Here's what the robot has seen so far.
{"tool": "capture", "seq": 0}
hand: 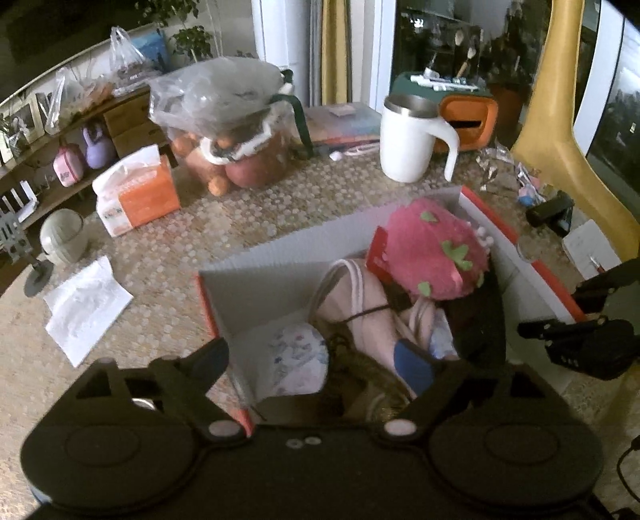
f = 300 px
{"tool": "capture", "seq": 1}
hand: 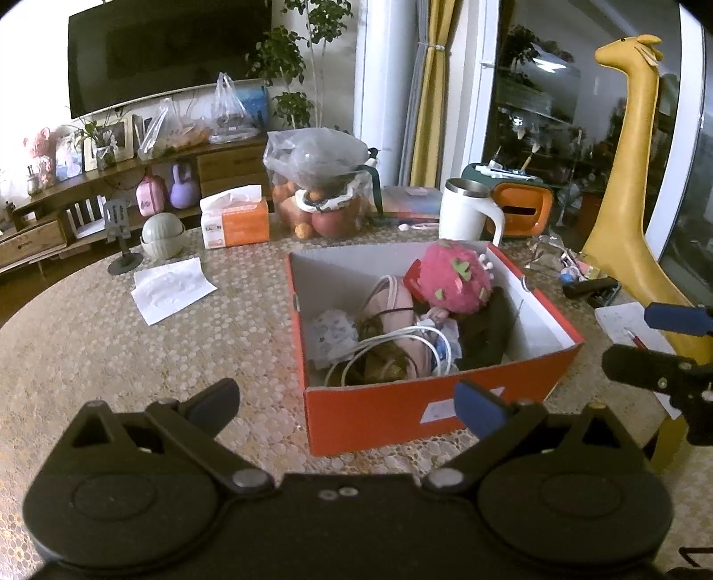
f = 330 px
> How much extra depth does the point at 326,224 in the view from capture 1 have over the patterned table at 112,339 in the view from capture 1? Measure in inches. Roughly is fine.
8 inches
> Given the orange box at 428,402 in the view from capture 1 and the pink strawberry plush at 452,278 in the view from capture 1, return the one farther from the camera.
the pink strawberry plush
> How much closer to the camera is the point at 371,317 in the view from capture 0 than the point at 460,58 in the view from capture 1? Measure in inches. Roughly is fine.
42 inches
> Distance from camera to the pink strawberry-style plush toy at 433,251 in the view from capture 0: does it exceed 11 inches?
no
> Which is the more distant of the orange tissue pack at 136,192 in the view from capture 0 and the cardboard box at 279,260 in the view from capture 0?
the orange tissue pack
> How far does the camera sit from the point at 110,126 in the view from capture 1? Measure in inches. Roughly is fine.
50 inches
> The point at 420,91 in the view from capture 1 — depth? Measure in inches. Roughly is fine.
57 inches
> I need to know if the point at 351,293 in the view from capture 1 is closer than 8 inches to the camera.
no
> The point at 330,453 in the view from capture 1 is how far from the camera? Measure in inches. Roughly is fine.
11 inches
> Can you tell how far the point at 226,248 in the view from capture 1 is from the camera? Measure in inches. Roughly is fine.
23 inches
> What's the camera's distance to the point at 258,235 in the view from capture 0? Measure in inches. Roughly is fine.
15 inches
